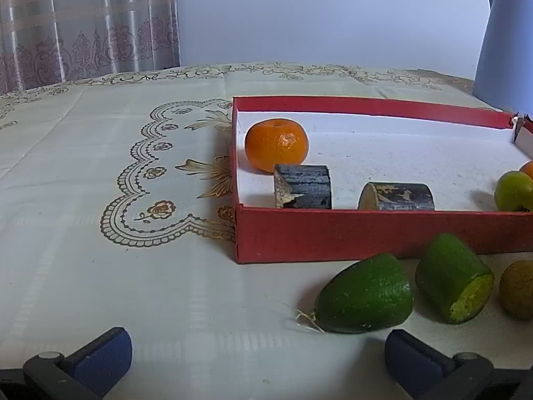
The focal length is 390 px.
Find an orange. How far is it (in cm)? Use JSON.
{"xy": [274, 142], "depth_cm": 25.2}
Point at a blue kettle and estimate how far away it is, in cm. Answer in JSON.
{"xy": [520, 67], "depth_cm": 44.5}
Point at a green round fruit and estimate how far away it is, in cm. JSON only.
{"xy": [517, 193], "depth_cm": 21.8}
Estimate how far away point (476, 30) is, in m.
0.89
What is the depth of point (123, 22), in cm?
99.4
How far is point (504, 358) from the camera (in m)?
0.14
